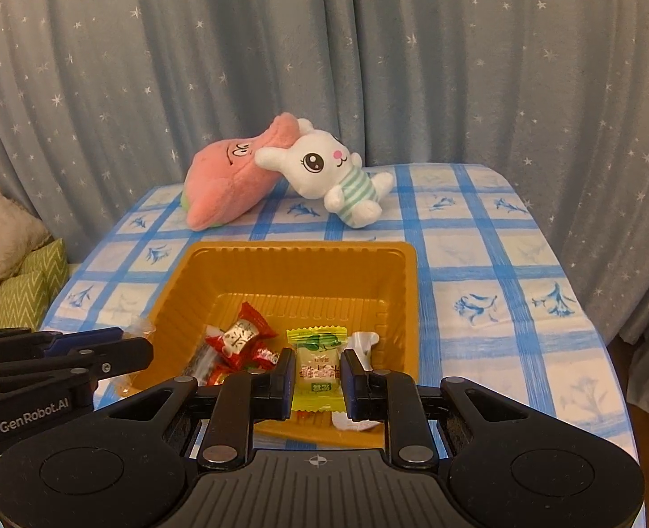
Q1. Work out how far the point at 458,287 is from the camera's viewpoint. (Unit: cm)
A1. Roughly 38.0 cm.

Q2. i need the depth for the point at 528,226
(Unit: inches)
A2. Roughly 17.7 in.

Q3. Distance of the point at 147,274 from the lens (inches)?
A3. Roughly 18.8 in.

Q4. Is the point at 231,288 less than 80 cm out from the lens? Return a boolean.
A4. True

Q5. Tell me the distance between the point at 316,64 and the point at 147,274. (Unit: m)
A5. Roughly 0.465 m.

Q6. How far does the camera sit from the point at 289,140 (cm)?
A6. Roughly 45.2 cm.

